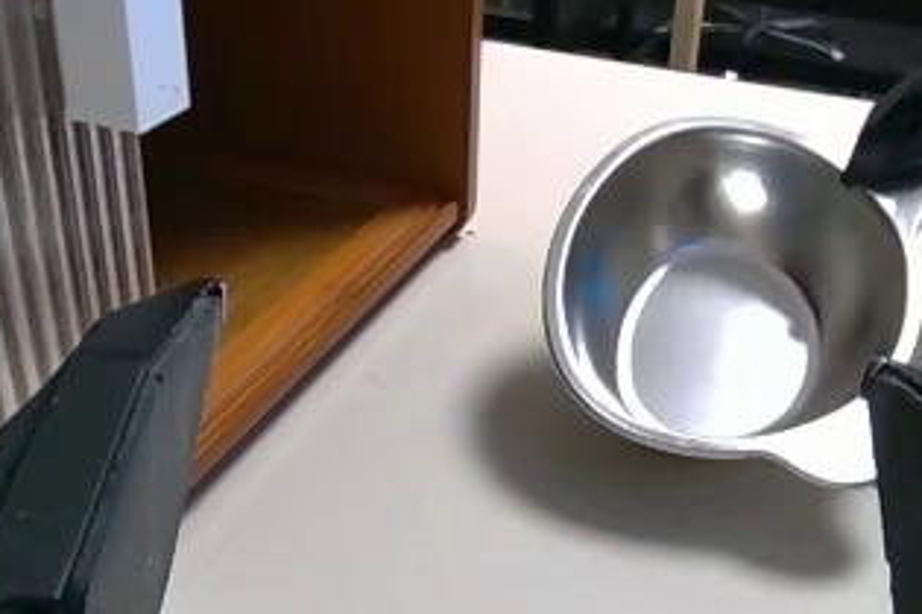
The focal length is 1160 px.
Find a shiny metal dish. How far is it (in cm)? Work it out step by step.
Location: (730, 287)
Endpoints: (552, 251), (914, 332)
Size in pixels = sqrt((914 - 552)^2 + (332 - 251)^2) = 371 px
True size: about 11.8 cm
Distance from the camera = focal length * true size / size in pixels = 1160 * 11.8 / 371 = 36.9 cm
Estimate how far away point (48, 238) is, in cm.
25.1
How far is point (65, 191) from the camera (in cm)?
25.2
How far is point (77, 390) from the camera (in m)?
0.083
